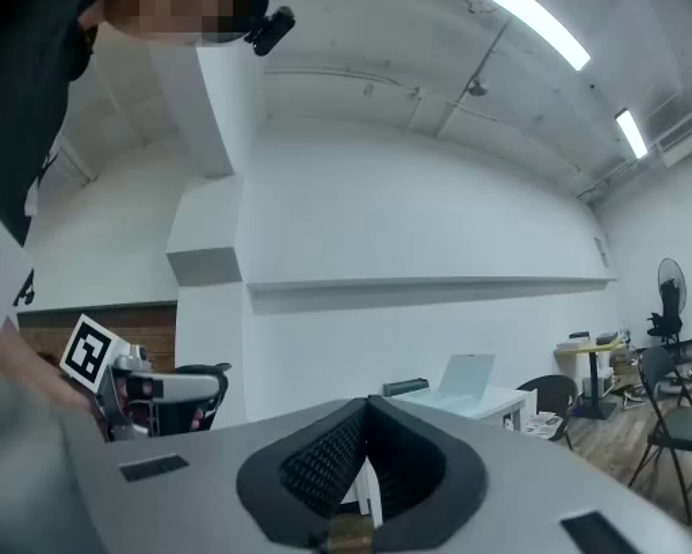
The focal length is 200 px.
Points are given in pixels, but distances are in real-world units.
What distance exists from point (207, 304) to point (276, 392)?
2.053 ft

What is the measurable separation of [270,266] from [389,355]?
903 millimetres

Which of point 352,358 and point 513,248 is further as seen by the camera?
point 513,248

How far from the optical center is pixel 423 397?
0.91m

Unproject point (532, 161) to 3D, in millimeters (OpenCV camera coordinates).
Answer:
(2477, -1663, 1970)

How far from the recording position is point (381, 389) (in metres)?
1.13

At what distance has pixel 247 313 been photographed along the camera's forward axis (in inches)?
43.10

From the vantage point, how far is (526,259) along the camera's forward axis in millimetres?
1473

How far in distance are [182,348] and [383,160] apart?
190.9cm

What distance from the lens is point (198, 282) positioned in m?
1.04

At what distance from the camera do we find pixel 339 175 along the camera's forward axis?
4.804 ft

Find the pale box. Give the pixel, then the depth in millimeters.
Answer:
(466,382), 828 millimeters

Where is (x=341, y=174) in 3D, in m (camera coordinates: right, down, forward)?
(-0.040, -0.771, 1.474)

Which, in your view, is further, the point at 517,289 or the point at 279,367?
the point at 517,289

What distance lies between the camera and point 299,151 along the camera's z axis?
151.5 cm

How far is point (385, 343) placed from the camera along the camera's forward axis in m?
1.24

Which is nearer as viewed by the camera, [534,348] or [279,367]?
[279,367]

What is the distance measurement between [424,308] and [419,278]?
0.23 m
